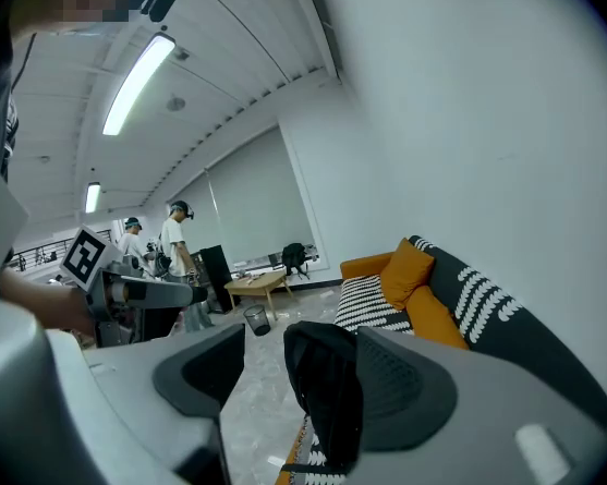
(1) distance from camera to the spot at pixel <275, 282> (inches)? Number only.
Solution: 73.6
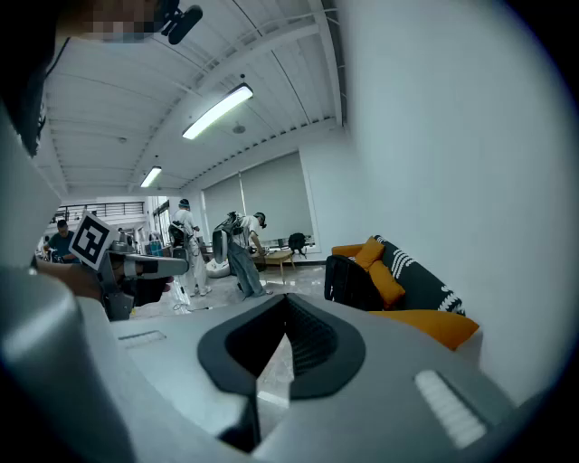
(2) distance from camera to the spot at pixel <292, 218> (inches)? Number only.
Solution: 117.8
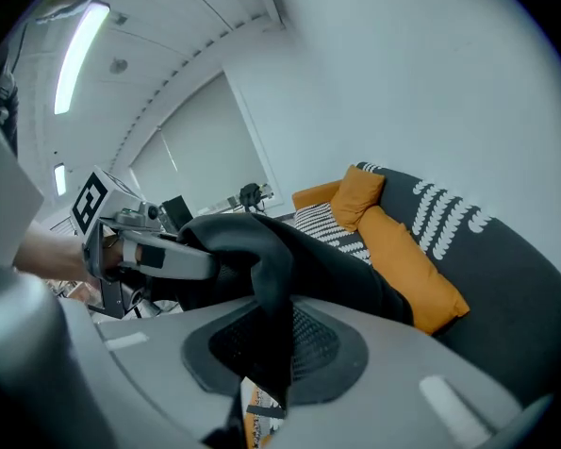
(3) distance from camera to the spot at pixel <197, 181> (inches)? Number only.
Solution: 92.8
